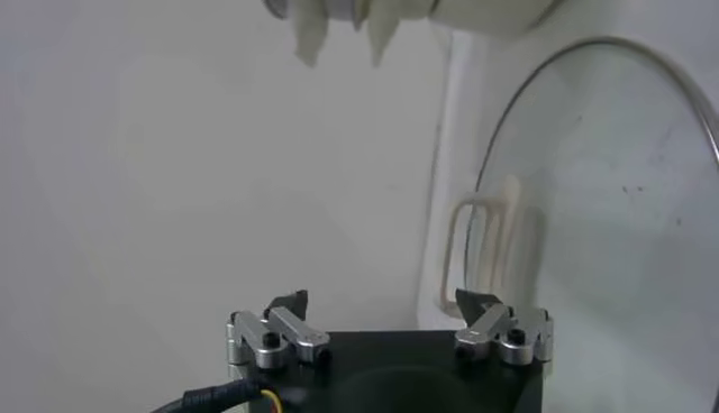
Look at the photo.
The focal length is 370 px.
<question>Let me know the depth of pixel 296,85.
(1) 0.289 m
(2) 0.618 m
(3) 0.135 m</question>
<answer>2</answer>
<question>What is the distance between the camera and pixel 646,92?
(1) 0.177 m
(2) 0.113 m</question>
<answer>1</answer>
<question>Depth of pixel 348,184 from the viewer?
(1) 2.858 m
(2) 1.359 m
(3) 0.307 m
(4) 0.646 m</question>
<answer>4</answer>
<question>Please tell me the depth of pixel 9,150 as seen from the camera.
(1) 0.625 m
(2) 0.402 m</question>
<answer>1</answer>
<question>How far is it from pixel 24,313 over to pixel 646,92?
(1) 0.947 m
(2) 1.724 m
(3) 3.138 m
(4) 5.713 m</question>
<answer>1</answer>
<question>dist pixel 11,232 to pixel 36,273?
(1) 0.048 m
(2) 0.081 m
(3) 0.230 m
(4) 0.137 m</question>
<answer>2</answer>
